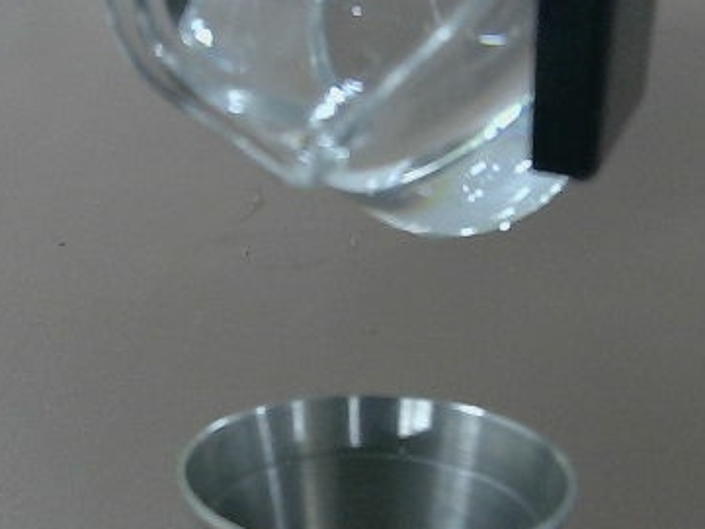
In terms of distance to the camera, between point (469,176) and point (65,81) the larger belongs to point (65,81).
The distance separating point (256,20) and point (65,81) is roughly twenty inches.
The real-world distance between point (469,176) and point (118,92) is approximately nineteen inches.
